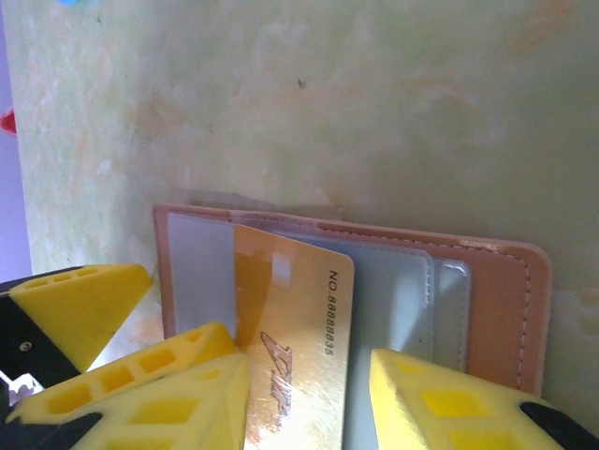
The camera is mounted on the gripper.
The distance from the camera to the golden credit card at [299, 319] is 11.7 cm.
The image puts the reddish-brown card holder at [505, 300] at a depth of 7.9 cm.
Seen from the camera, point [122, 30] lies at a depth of 20.0 cm.
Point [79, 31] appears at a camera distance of 24.7 cm.
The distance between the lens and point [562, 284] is 7.2 cm.
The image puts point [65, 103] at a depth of 28.9 cm.
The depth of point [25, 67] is 36.9 cm.
